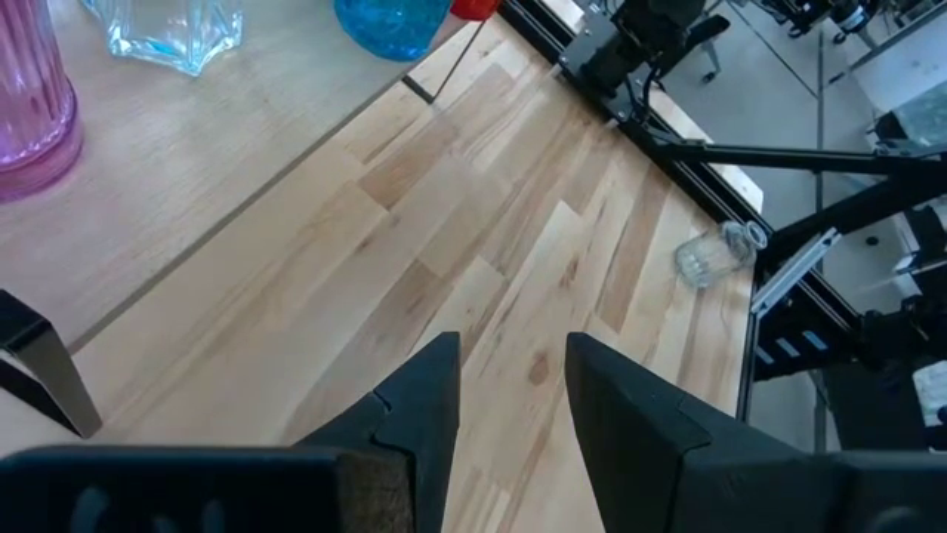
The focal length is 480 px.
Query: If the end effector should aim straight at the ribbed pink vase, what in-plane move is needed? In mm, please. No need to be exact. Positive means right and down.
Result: [-159, -44]
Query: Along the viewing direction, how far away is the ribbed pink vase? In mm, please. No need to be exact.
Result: 162
